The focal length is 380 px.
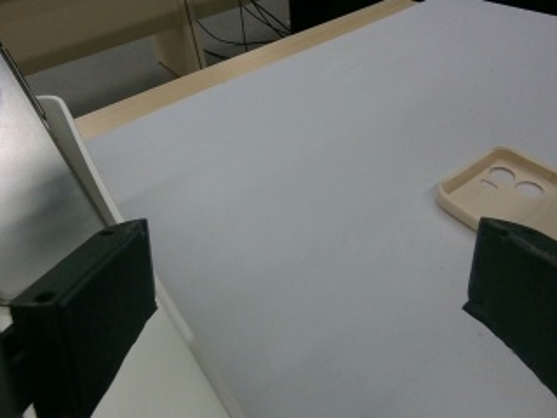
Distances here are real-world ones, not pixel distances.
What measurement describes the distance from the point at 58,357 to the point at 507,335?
9.1 centimetres

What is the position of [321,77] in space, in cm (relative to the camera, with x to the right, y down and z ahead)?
(4.8, -14.8, 42.6)

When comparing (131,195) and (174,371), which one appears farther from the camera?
(131,195)

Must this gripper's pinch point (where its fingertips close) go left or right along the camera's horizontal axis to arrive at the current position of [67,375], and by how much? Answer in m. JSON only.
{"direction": "left", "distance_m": 0.046}

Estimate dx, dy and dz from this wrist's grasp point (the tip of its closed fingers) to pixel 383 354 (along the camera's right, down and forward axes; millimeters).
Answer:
(45, 69, 86)

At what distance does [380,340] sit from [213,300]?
0.330 ft

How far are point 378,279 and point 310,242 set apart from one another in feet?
0.168

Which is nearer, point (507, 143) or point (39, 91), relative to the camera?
point (507, 143)

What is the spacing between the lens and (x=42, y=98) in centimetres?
23.4

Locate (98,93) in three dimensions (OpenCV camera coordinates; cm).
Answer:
(-92.8, -59.7, 194.6)

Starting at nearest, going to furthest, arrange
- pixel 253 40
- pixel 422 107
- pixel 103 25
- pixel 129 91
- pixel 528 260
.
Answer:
pixel 528 260 → pixel 422 107 → pixel 103 25 → pixel 129 91 → pixel 253 40

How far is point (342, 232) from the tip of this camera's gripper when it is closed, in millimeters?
152

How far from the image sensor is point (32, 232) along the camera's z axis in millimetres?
235

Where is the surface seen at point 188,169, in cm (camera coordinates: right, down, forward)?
(-7.8, -3.4, 32.9)

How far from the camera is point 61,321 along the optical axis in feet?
0.202

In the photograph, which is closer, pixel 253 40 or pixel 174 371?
pixel 174 371

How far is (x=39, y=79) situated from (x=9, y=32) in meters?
0.973

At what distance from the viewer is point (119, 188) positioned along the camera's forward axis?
1.045 ft

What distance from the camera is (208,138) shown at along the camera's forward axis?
360mm

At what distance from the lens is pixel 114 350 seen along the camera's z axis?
77mm

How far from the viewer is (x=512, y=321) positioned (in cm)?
8.3

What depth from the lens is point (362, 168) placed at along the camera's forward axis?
30.9cm

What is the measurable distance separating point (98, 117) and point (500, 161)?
1.407 feet

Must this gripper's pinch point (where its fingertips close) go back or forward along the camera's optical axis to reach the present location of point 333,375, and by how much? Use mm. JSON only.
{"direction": "forward", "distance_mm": 80}

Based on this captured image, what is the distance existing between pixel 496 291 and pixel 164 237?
229mm

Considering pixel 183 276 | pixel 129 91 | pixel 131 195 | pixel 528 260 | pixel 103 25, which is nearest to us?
pixel 528 260

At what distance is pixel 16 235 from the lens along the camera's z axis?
231 millimetres
